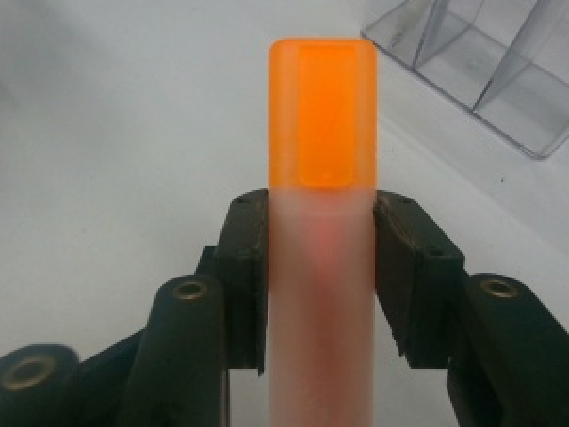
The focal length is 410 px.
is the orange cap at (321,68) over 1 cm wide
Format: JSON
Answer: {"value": true}
